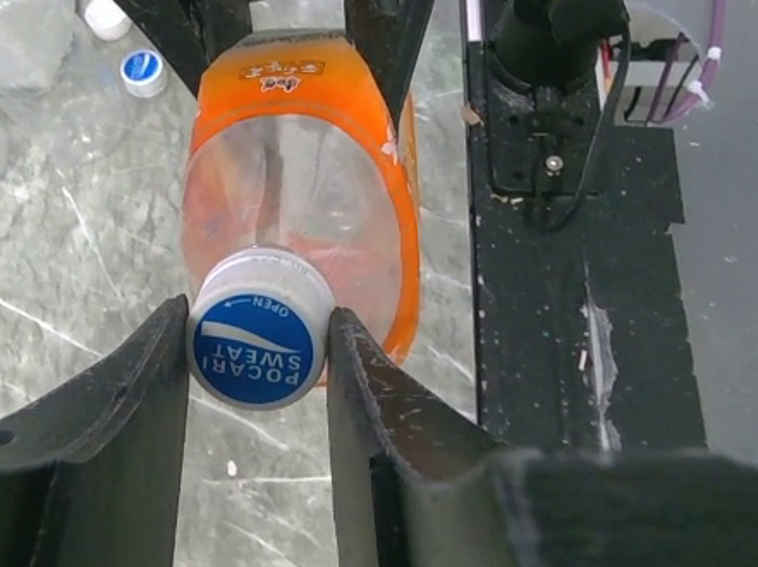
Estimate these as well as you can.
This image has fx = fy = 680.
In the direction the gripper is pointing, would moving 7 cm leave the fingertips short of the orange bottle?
No
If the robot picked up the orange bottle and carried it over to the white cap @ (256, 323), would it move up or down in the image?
Down
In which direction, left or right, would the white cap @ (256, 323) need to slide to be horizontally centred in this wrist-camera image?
Right
